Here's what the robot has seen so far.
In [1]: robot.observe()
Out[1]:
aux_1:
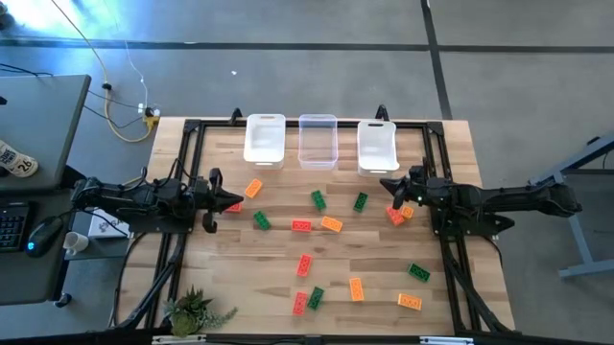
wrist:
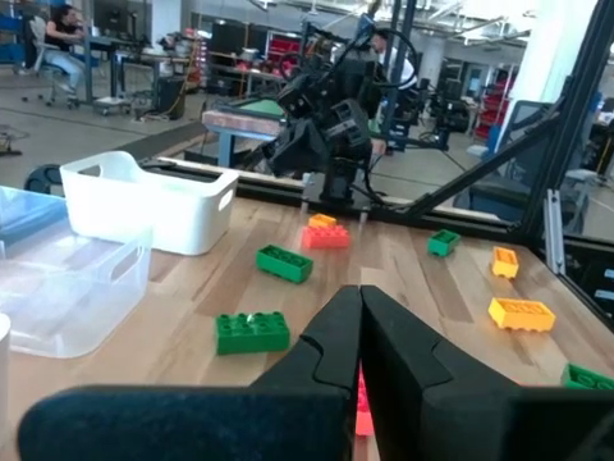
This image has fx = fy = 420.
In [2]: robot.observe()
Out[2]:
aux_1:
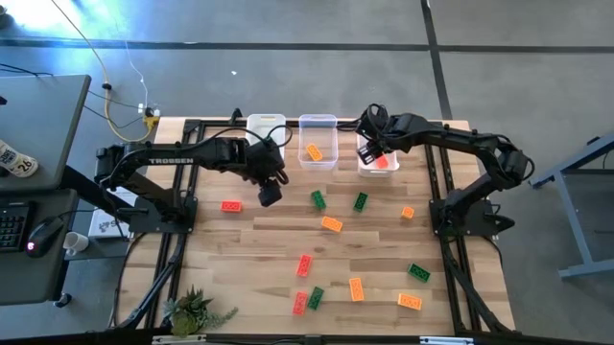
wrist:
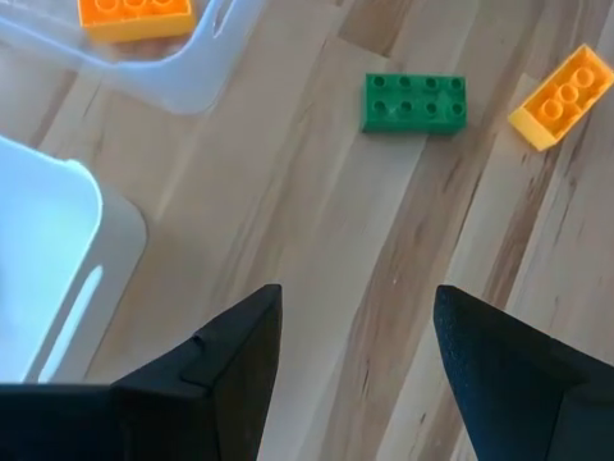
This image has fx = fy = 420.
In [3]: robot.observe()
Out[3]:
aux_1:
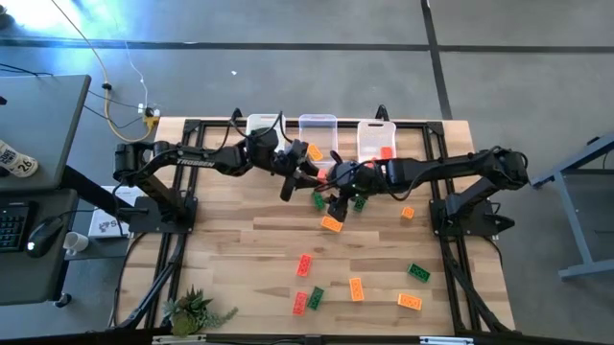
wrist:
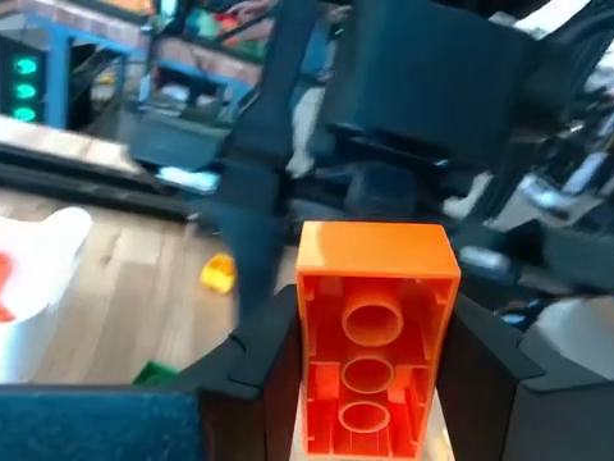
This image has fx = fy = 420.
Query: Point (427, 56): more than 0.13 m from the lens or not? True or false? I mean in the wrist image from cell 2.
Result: True.
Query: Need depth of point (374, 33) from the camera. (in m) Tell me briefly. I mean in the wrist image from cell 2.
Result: From the lens, point (374, 33) is about 0.277 m away.
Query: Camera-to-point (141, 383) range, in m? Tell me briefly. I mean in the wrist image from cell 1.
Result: Point (141, 383) appears at a camera distance of 0.320 m.
